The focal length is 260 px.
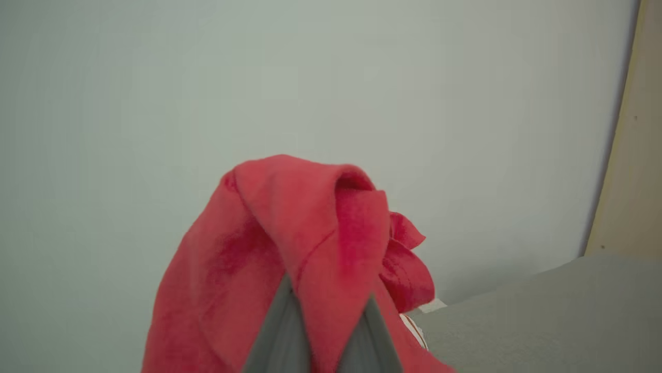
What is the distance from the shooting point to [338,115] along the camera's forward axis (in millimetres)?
497

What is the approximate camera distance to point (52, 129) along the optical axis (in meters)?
0.37

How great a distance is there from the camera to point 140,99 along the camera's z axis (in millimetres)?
397

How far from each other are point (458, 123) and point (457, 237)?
0.29 m

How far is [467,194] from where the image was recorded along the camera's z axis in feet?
2.09

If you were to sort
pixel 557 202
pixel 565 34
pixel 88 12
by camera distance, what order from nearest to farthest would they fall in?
1. pixel 88 12
2. pixel 565 34
3. pixel 557 202

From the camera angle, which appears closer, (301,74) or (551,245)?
(301,74)

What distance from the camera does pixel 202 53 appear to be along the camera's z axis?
1.334ft

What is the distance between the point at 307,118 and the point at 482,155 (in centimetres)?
44.6

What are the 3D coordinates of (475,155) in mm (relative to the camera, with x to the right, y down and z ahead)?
(356, -126, 617)

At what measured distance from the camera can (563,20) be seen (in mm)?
596

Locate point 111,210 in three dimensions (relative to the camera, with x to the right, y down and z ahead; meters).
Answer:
(-0.373, 0.005, 0.421)

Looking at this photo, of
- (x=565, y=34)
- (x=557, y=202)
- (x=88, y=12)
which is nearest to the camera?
(x=88, y=12)

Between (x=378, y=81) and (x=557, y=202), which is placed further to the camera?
(x=557, y=202)

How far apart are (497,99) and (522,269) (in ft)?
1.76

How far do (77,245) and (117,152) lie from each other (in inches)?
7.04

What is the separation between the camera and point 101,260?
1.421 ft

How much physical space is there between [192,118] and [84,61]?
0.17 m

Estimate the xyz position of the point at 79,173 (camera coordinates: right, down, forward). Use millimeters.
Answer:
(-407, -54, 394)

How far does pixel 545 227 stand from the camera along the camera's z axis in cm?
77.1

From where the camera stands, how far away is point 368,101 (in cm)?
50.8

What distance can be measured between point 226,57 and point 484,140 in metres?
0.59

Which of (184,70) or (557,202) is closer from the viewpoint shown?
(184,70)
